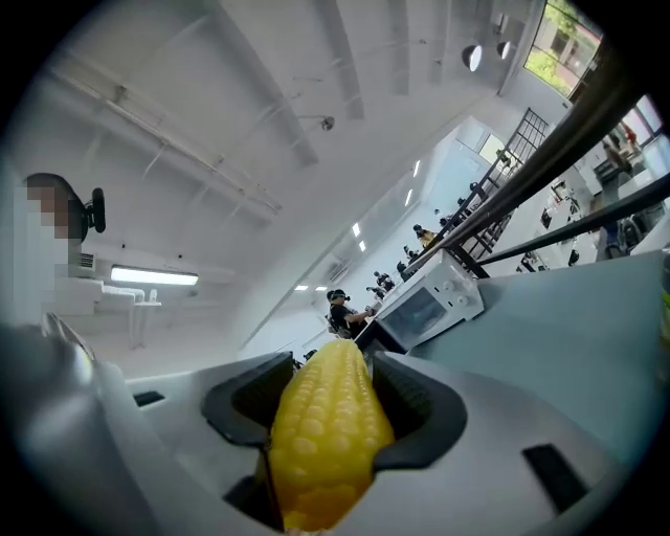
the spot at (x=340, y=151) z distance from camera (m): 2.7
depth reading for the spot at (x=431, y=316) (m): 0.6
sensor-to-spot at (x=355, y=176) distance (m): 2.5
